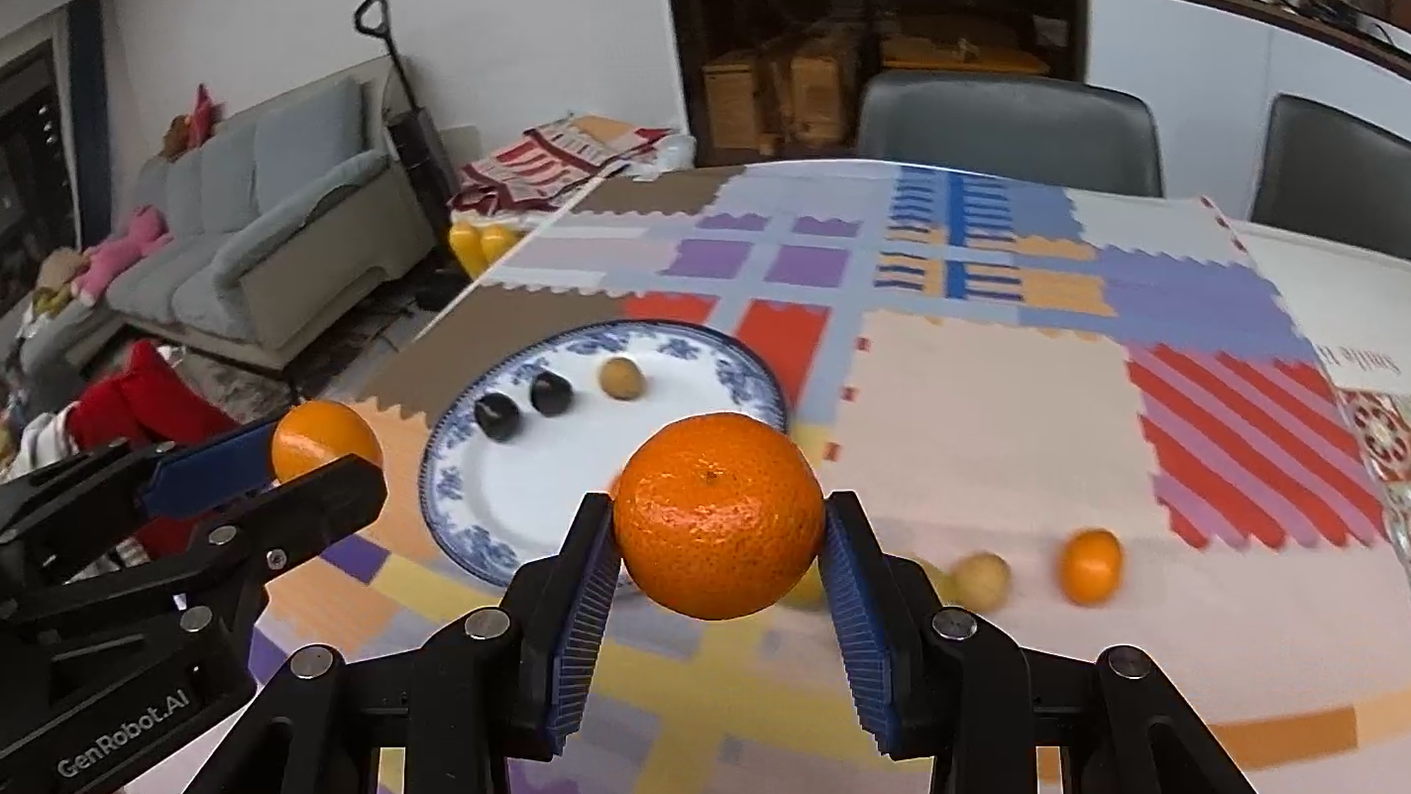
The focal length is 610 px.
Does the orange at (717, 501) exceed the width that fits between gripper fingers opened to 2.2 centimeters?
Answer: Yep
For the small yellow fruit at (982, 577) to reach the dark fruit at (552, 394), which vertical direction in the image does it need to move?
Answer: Up
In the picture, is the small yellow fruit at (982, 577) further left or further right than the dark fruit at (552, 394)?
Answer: Right
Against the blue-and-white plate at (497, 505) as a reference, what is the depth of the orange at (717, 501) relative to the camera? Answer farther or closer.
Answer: Closer
